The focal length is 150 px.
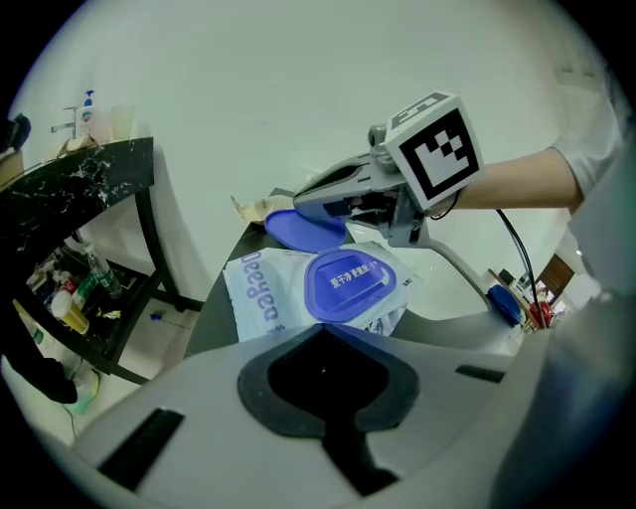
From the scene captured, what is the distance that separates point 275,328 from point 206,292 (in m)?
0.776

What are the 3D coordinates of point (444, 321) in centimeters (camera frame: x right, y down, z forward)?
(17.3, 9.6, 16.1)

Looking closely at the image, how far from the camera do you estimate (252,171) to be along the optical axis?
361mm

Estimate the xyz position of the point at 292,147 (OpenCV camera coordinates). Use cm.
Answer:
(-6.9, -27.1, 33.9)

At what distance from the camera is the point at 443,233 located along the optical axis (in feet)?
1.833

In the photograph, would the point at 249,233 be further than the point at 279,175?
No

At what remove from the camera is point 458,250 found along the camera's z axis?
2.096 feet

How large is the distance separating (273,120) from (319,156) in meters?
0.149

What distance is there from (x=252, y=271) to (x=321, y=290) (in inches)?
2.17

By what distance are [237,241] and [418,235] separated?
51.4 centimetres

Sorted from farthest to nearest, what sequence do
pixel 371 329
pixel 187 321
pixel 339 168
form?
pixel 187 321, pixel 339 168, pixel 371 329

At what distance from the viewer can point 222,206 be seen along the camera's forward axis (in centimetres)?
40.3

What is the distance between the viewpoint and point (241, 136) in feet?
0.989

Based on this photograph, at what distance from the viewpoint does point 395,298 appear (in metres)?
0.127

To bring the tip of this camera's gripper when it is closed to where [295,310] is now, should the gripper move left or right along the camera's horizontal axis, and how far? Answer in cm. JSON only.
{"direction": "left", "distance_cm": 2.4}

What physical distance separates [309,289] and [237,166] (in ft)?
1.346

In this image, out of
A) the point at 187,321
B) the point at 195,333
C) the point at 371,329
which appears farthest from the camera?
the point at 187,321

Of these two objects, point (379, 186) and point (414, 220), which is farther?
point (414, 220)

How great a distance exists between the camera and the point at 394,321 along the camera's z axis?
0.423 ft

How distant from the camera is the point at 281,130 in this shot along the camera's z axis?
12.17 inches

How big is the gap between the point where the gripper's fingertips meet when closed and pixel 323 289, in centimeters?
2.5

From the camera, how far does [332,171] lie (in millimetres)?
175

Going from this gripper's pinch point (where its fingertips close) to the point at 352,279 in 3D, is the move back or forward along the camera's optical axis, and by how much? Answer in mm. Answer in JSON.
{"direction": "forward", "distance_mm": 22}

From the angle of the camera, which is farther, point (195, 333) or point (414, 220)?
point (414, 220)

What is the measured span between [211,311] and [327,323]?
0.088m

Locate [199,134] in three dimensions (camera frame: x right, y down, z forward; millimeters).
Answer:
(-318, -313, 271)

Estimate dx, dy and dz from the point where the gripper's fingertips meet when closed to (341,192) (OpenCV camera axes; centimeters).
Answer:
(1.3, -11.0, 2.6)
